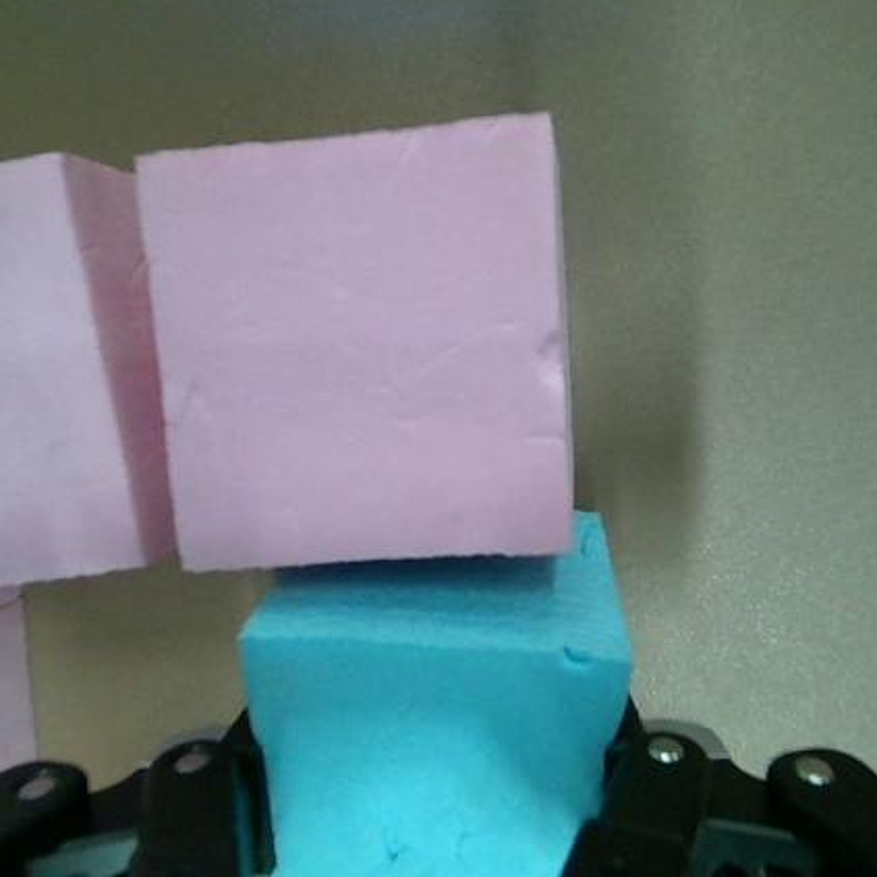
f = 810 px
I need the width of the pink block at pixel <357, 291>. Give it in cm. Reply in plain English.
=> Measured across, the pink block at pixel <357, 291> comes to 5.8 cm.
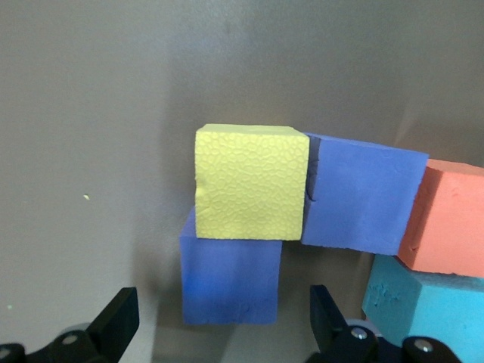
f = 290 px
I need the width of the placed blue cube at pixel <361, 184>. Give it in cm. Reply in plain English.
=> Measured across, the placed blue cube at pixel <361, 184> comes to 6.0 cm.
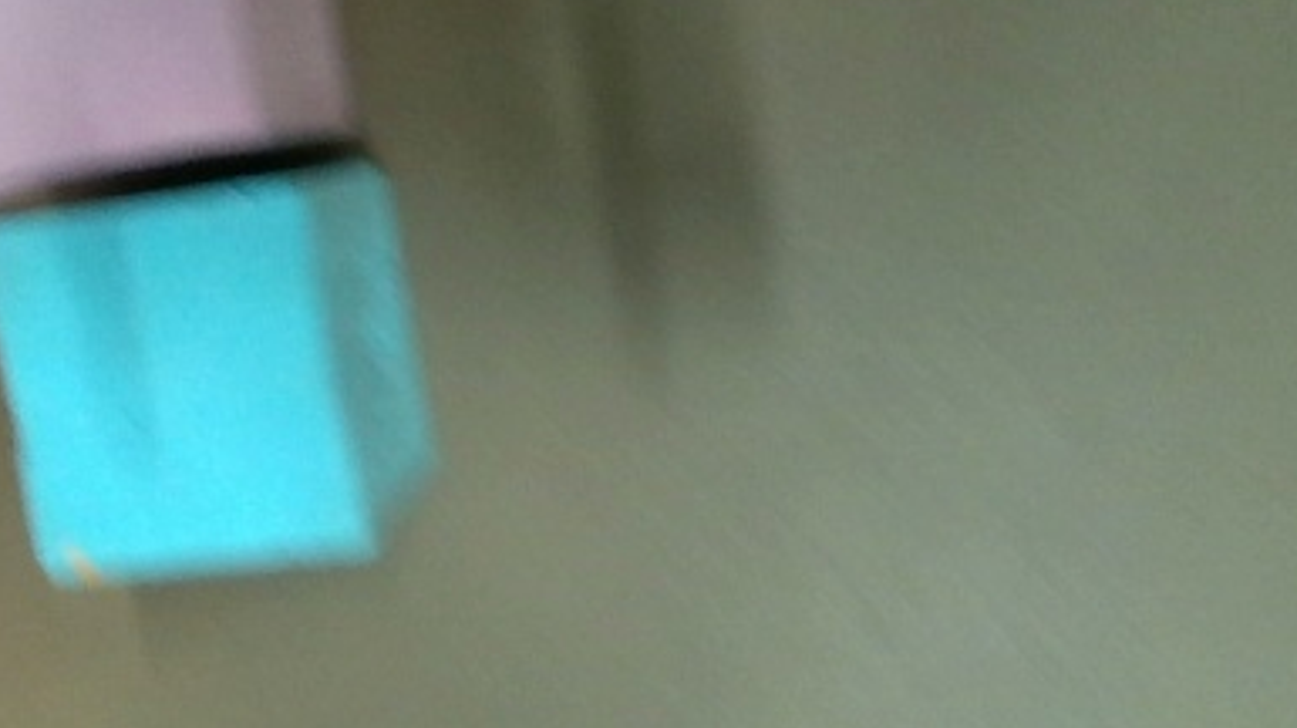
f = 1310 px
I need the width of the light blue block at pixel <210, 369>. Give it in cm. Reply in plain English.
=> Measured across, the light blue block at pixel <210, 369> comes to 7.7 cm.
